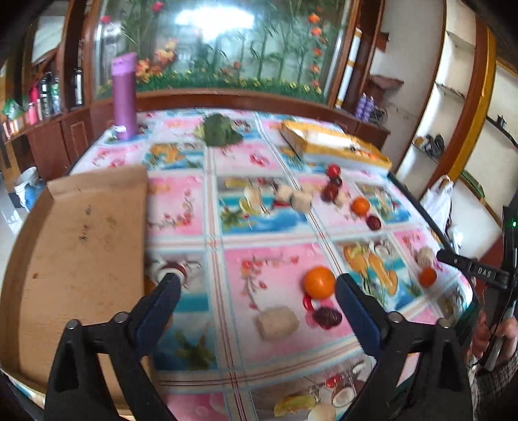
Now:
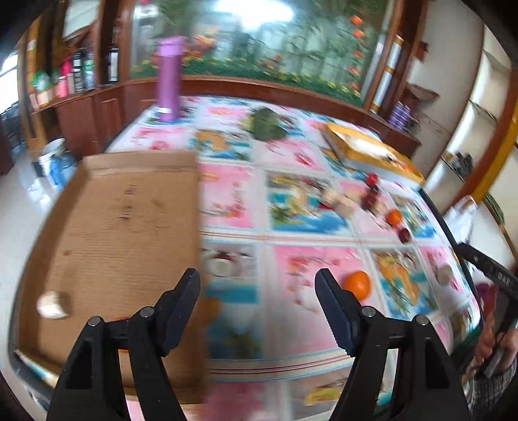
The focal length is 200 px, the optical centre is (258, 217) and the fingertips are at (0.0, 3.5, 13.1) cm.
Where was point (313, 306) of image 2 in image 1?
[269, 309]
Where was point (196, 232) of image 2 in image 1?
[146, 244]
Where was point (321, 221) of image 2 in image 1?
[276, 219]
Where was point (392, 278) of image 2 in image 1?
[363, 269]
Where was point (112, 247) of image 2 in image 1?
[72, 267]
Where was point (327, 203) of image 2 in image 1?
[282, 200]
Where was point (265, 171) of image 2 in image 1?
[217, 176]
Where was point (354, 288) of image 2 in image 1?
[314, 285]
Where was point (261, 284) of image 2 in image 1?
[212, 291]
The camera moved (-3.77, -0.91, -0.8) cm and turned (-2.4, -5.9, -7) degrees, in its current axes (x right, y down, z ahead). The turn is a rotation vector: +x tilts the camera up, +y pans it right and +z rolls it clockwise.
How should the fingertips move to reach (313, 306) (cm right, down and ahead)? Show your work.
Match in image 1: (269, 309)
Lens distortion: too large to triangulate
Depth ≈ 18.9 cm
Right of the camera ≈ 5.8 cm
Down from the camera ≈ 9.3 cm
From the fingertips = (right, down, depth) - fingertips = (5.8, 9.3, 18.9) - (0.0, 3.5, 13.1) = (5.8, 5.8, 5.8) cm
Would the fingertips close on that exact spot? no
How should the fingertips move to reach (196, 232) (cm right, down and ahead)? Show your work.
Match in image 1: (146, 244)
Lens distortion: too large to triangulate
Depth ≈ 22.5 cm
Right of the camera ≈ -7.2 cm
Down from the camera ≈ 1.6 cm
From the fingertips = (right, down, depth) - fingertips = (-7.2, 1.6, 22.5) - (0.0, 3.5, 13.1) = (-7.2, -1.9, 9.4) cm
Would the fingertips close on that exact spot? no
